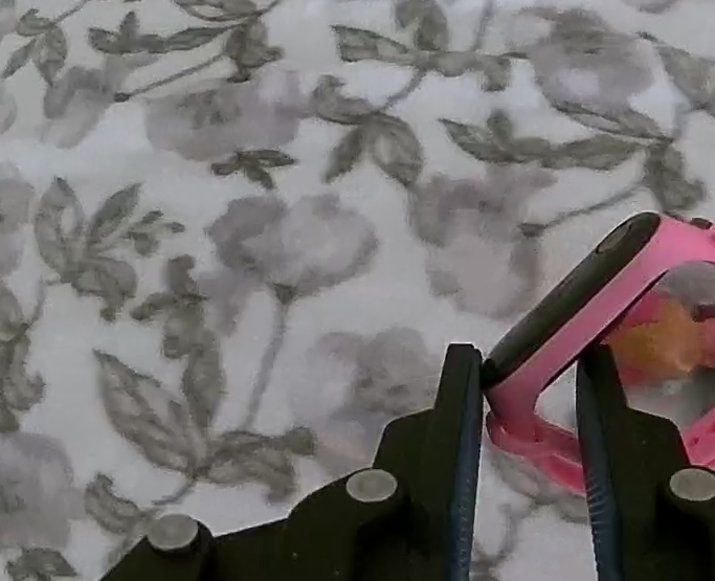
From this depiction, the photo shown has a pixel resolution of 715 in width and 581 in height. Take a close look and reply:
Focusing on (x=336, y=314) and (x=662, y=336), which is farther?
(x=336, y=314)

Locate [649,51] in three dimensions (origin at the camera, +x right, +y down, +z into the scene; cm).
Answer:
(13.2, -11.0, 25.9)

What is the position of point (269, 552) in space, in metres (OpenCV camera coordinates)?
(-0.013, 0.034, 0.079)

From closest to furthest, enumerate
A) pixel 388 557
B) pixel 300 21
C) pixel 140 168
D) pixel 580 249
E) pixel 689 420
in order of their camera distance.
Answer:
1. pixel 388 557
2. pixel 689 420
3. pixel 580 249
4. pixel 140 168
5. pixel 300 21

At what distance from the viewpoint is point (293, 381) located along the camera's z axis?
9.52 inches

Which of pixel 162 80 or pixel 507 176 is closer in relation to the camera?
pixel 507 176

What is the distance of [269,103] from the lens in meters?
0.273

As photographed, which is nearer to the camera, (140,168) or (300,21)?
(140,168)

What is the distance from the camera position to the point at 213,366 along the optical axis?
0.246 m

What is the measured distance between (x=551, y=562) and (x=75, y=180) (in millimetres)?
254

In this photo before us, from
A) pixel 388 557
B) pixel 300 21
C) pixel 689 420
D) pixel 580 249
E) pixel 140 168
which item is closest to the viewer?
pixel 388 557

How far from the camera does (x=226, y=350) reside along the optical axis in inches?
9.76

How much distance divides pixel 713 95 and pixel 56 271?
31.0 cm

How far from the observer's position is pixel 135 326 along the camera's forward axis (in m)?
0.254

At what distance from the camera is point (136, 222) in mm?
268

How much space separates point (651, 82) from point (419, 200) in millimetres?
122

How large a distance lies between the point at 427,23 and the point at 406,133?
0.207 feet

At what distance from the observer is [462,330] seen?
0.242 meters

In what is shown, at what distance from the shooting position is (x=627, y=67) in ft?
0.857

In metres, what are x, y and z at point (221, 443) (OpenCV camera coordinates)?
(-0.053, 0.058, 0.236)

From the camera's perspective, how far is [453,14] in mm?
289

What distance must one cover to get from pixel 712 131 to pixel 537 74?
3.44 inches

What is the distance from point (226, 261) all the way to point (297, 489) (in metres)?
0.094
